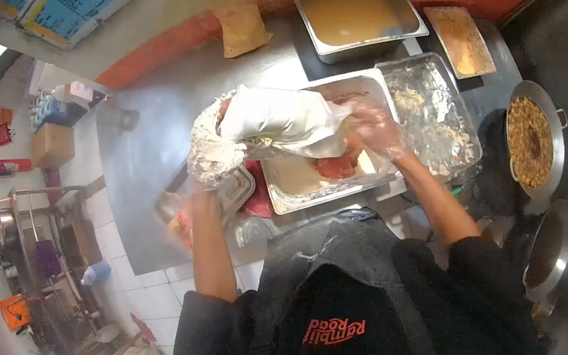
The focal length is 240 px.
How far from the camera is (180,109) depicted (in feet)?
2.342

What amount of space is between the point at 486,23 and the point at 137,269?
1896 millimetres

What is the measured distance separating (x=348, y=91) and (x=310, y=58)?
0.164m

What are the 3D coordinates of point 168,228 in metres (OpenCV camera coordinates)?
(-0.344, 0.146, 0.646)

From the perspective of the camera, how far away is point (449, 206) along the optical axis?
0.333 metres

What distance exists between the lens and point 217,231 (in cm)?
38.6

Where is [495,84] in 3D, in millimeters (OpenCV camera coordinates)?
(1013, -474, 781)

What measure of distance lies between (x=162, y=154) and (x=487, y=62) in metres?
1.320

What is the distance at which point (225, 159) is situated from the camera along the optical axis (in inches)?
13.19

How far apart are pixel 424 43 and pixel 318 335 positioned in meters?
1.026

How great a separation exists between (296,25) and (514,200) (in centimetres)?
118.7

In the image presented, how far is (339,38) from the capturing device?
619mm

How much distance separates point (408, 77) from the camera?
63.1cm

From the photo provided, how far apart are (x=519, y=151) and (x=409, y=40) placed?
0.603 metres

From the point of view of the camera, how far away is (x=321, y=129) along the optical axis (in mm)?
389

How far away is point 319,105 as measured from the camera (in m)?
0.370

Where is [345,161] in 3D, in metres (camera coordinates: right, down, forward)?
(0.153, -0.041, 0.594)

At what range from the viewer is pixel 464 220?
1.081 feet
